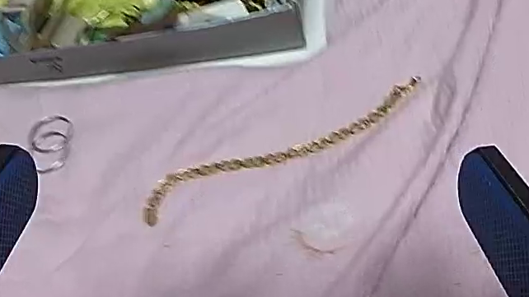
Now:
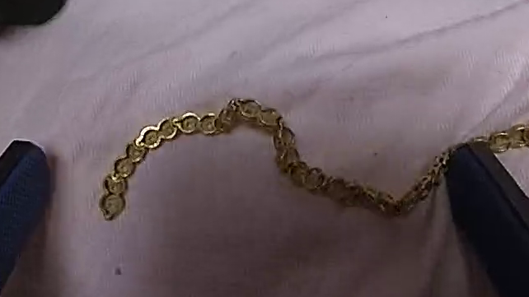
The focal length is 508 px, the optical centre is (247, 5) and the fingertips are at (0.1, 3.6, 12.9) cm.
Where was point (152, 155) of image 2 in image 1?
[163, 193]
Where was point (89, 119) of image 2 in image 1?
[124, 193]
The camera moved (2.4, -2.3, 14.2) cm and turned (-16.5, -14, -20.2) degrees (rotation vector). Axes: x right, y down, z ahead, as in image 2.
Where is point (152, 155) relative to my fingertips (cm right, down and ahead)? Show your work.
Match in image 1: (163, 193)
Lens distortion: too large to triangulate
Estimated depth ≈ 11.8 cm
Right of the camera ≈ -2.3 cm
Down from the camera ≈ 3.7 cm
Offset = (right, down, depth) − fingertips = (-2.3, 3.7, 11.8) − (0.1, 3.6, 12.9) = (-2.4, 0.1, -1.1) cm
Would closing now pinch that exact spot? maybe
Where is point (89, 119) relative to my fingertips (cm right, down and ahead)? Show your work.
Match in image 1: (124, 193)
Lens distortion: too large to triangulate
Estimated depth ≈ 12.8 cm
Right of the camera ≈ -4.2 cm
Down from the camera ≈ 3.0 cm
Offset = (right, down, depth) − fingertips = (-4.2, 3.0, 12.8) − (0.1, 3.6, 12.9) = (-4.3, -0.6, -0.1) cm
Would closing now pinch that exact spot? maybe
